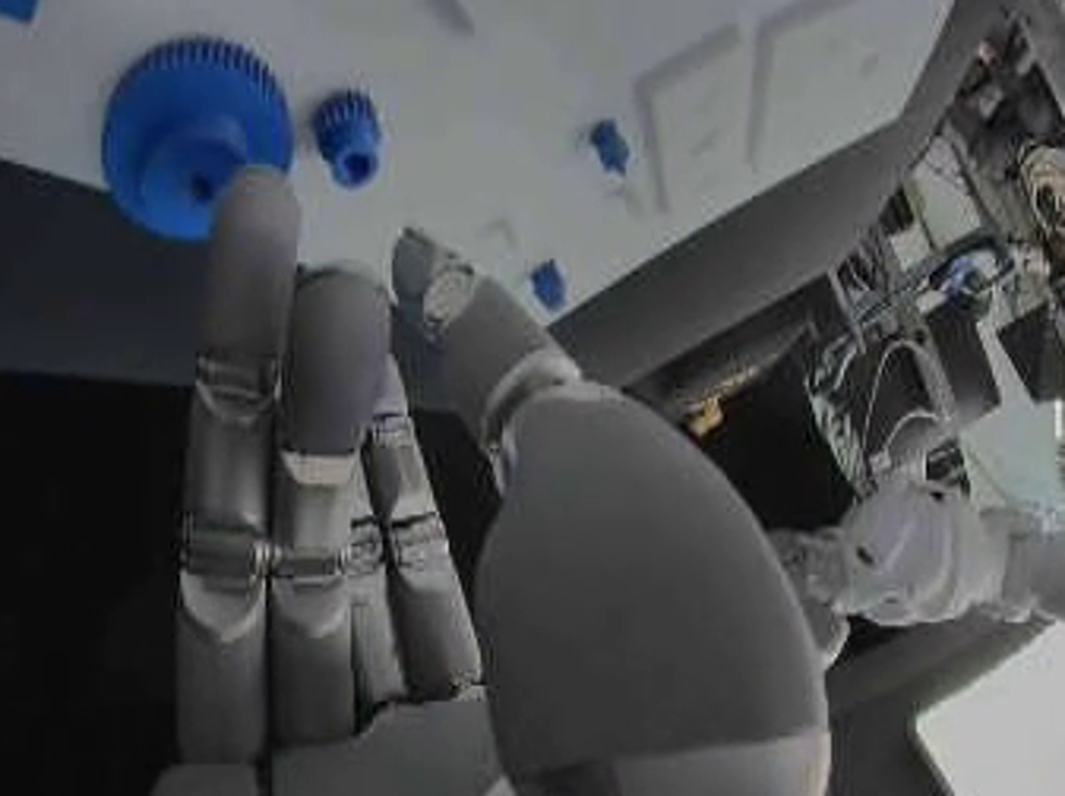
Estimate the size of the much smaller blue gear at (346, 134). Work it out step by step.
True size: about 2.8 cm
Edges: (335, 93), (361, 184)
Size in the image = sqrt((361 - 335)^2 + (184 - 93)^2) = 95 px
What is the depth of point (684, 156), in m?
0.199
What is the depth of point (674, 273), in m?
0.362
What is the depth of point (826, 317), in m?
1.031
